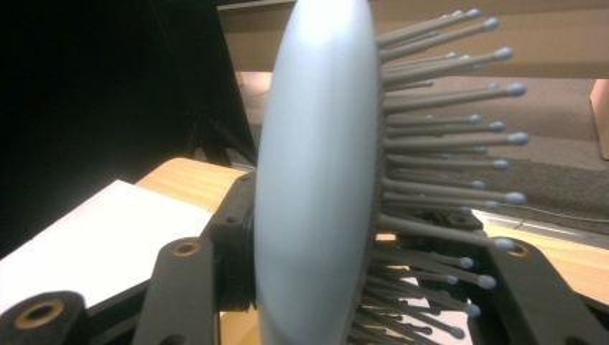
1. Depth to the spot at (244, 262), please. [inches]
3.2 inches
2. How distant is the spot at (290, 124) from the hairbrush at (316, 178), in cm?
1.2 centimeters
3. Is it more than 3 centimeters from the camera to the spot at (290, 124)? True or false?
True
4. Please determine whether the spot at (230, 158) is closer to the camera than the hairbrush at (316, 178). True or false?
False
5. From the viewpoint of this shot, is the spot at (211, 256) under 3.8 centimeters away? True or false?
False
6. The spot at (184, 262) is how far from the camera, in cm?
7.1 centimeters
